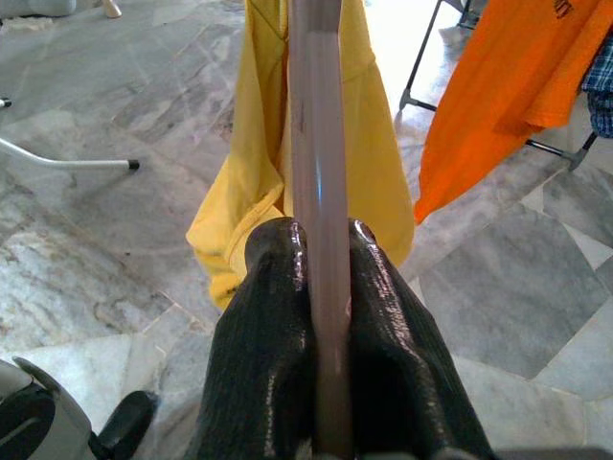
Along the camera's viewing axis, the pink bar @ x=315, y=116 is 2.7 inches out.
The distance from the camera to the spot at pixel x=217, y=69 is 55.7 inches.
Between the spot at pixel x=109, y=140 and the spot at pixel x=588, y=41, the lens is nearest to the spot at pixel x=588, y=41.
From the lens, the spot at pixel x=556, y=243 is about 40.0 inches away.
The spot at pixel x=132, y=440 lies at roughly 26.1 inches from the camera.
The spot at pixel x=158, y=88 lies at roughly 52.0 inches from the camera.
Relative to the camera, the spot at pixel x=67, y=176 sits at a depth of 41.7 inches.
